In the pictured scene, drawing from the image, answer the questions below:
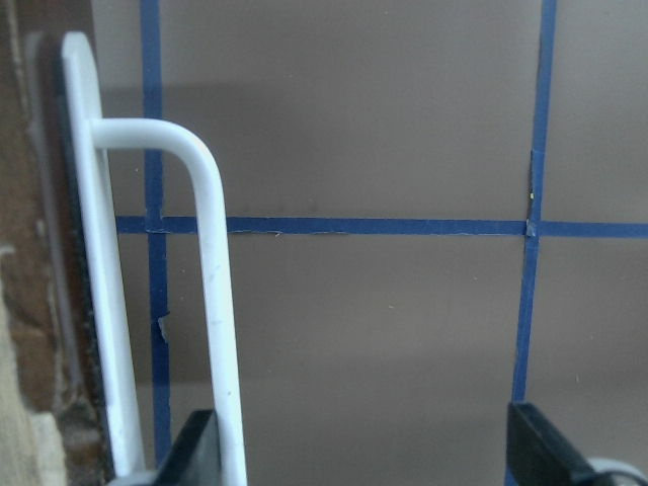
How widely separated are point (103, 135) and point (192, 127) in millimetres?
109

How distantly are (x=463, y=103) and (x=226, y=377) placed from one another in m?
0.218

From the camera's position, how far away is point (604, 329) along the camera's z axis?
0.333 m

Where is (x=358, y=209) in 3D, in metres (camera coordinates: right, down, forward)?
(0.018, -0.019, 0.290)

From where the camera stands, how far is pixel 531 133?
30.3cm

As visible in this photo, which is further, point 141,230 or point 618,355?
point 618,355

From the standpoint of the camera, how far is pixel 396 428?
315 mm

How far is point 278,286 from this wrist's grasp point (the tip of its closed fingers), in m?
0.139

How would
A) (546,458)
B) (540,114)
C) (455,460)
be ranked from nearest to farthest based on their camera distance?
(546,458), (540,114), (455,460)

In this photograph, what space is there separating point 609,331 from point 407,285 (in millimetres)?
157

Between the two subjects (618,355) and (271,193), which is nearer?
(271,193)

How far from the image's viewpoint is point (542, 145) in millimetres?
306

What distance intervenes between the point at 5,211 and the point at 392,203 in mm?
209

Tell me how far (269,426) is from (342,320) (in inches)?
3.25

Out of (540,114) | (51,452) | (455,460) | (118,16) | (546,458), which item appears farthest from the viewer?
(455,460)

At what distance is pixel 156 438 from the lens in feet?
0.942

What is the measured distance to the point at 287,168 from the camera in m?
0.279

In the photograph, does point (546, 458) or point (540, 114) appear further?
point (540, 114)

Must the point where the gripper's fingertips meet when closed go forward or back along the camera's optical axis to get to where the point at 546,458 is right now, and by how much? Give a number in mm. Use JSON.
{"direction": "back", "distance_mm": 41}

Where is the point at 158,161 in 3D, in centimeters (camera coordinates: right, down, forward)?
(-9.7, -4.5, 26.6)

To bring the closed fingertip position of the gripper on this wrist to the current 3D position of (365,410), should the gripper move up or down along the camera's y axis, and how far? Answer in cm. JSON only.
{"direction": "down", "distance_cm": 5.3}

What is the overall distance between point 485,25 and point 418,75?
5.3 centimetres

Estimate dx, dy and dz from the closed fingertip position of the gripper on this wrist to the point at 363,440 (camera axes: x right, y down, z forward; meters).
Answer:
(0.012, 0.074, 0.152)

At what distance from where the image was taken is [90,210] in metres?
0.149

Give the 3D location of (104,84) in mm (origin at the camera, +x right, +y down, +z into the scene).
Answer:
(-123, -85, 255)

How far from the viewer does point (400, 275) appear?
0.301 meters

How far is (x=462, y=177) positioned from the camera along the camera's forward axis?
0.299 m
